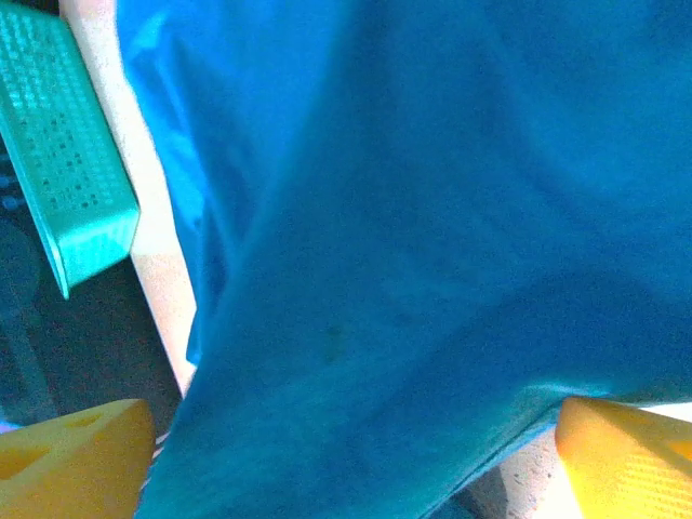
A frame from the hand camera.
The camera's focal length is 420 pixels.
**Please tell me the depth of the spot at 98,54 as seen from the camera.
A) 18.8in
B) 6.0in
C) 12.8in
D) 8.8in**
A

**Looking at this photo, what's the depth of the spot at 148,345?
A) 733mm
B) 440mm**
A

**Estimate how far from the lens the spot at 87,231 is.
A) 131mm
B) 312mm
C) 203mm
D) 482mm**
D

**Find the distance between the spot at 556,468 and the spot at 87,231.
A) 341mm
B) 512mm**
B

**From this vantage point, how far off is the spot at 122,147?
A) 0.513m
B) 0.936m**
A

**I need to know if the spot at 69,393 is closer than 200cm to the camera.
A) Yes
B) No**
A

